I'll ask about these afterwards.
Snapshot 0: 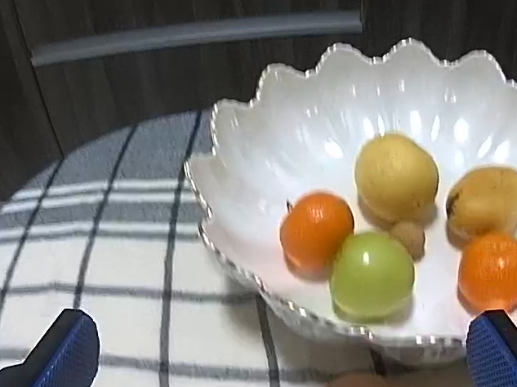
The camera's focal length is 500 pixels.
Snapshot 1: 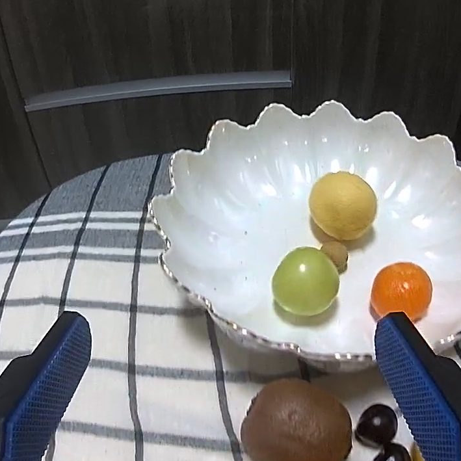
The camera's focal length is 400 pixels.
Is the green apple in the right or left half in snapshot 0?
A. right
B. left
A.
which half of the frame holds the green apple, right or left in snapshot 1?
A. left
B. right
B.
